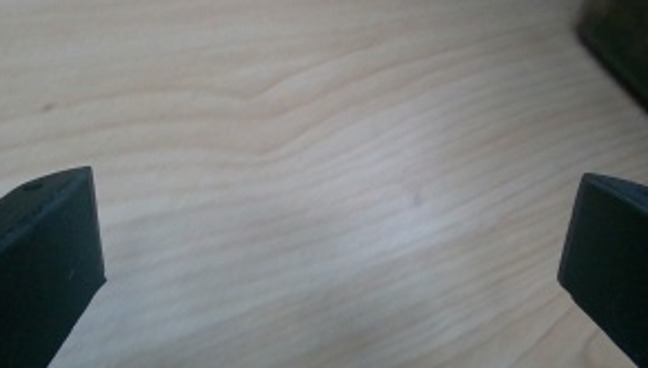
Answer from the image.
What distance is the spot at pixel (x=305, y=171) from the camera at? Measure in inches. Leave out the unit.

6.0

Are the camera and the spot at pixel (x=411, y=27) separated by more than 6 inches?

yes

The spot at pixel (x=564, y=47): how much farther than the spot at pixel (x=52, y=322)? Measure in inches. Leave out the unit.

5.6

does the spot at pixel (x=125, y=340) sit further than 2 inches away from the lens

yes

How far back from the lens is the spot at pixel (x=331, y=38)? Measure in inches. Leave out the unit.

7.6

How far away from the viewer does the spot at pixel (x=21, y=56) sit? Measure in inches. Leave out the unit.

6.4

Taking depth into account, what's the distance between the spot at pixel (x=331, y=38) and the spot at pixel (x=564, y=47)? Measure in inches. Leave out the unit.

4.1

